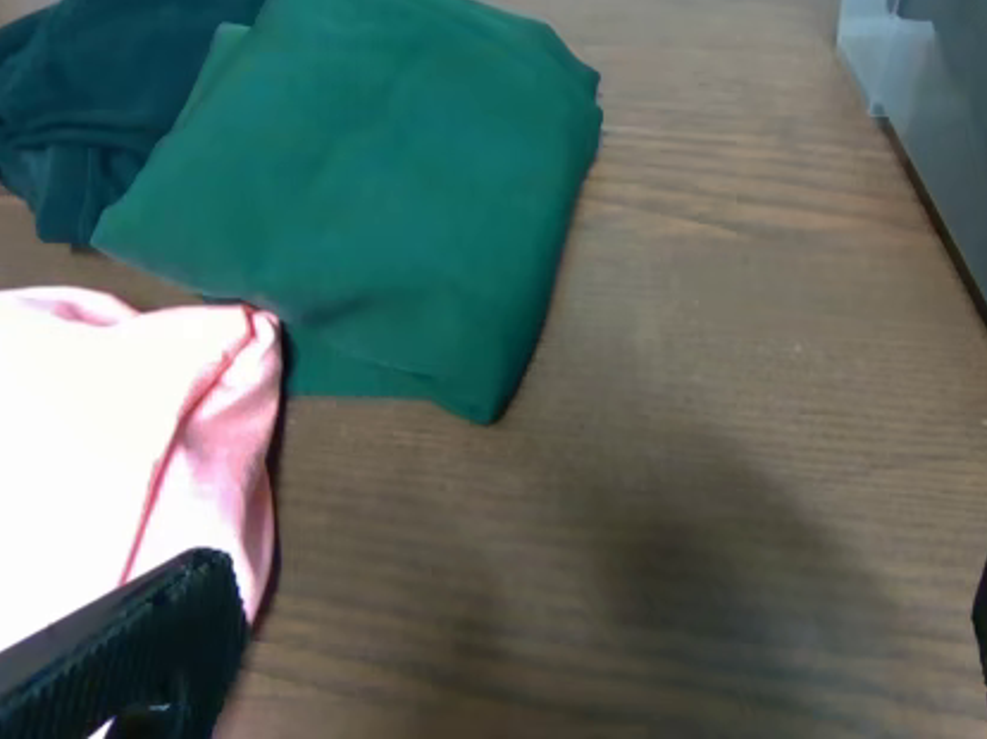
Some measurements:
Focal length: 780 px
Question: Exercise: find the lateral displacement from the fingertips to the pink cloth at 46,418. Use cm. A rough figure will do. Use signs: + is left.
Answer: 14

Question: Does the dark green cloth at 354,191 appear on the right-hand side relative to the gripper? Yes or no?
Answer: No

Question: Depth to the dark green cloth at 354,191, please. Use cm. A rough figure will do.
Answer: 24

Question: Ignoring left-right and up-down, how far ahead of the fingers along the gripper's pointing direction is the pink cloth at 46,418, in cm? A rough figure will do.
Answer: 10

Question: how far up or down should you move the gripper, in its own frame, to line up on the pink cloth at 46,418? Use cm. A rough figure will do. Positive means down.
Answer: 4

